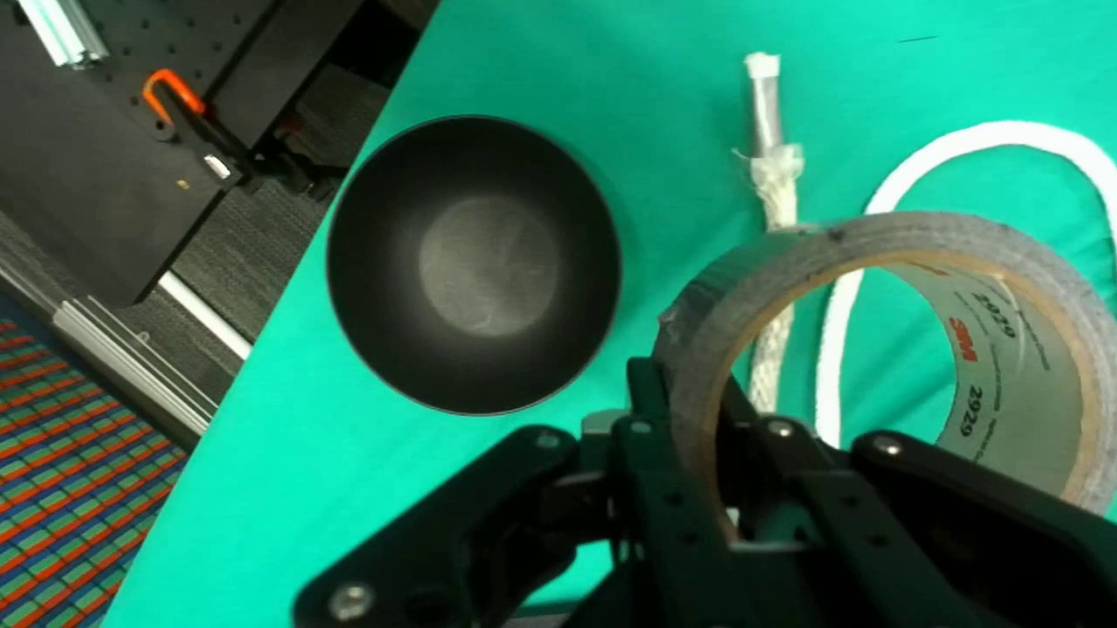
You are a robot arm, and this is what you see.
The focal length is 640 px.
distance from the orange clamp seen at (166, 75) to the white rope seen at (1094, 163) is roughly 619 millimeters
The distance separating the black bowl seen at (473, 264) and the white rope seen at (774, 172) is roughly 199 millimeters.
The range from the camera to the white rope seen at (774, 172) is 394 millimeters.
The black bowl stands 64 millimeters high.
